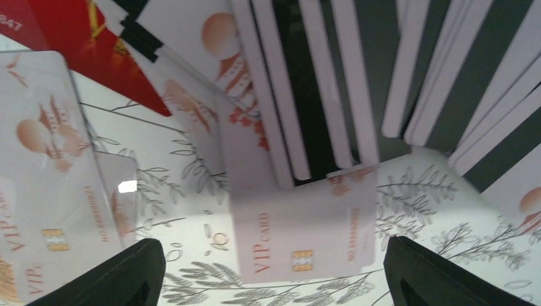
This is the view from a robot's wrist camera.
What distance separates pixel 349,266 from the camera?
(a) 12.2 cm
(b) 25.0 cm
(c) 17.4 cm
(a)
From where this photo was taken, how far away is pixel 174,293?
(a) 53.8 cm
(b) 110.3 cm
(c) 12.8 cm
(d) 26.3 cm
(c)
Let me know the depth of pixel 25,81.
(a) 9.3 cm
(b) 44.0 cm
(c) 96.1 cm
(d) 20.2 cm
(a)
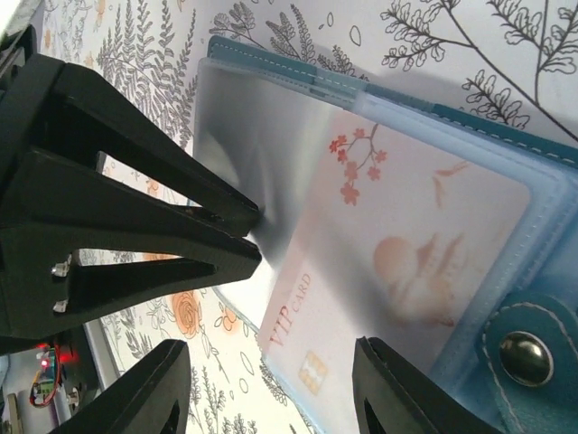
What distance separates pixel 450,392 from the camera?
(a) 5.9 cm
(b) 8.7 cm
(b)
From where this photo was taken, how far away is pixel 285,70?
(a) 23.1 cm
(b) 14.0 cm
(b)
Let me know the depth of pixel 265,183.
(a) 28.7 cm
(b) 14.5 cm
(b)
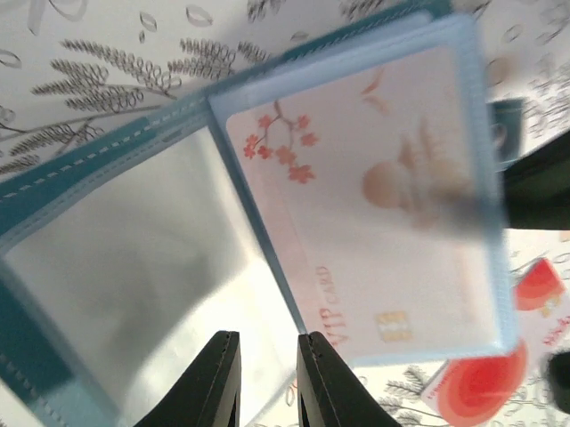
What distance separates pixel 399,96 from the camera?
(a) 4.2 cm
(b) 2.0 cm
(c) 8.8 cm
(c)
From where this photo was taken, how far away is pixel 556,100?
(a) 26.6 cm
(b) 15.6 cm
(b)
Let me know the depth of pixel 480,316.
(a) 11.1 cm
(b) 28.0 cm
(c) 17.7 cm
(a)
